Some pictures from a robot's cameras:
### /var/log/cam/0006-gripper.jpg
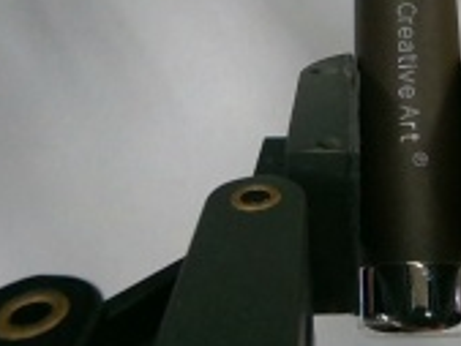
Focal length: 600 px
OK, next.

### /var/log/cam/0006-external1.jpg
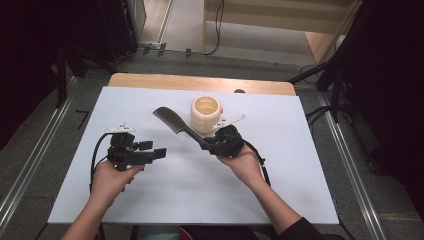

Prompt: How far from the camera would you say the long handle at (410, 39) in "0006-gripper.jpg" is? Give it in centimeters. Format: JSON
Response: {"result_cm": 8.4}

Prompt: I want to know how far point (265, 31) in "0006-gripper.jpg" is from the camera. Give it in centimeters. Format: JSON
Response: {"result_cm": 22.0}

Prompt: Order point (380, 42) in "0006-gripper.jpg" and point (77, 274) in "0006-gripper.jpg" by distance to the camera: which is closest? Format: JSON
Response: {"result": "point (380, 42) in \"0006-gripper.jpg\""}

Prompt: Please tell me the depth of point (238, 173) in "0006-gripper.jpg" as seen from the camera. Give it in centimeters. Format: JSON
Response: {"result_cm": 20.2}

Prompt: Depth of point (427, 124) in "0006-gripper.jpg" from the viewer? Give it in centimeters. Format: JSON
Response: {"result_cm": 8.0}

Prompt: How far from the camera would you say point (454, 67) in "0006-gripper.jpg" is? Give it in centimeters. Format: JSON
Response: {"result_cm": 8.4}

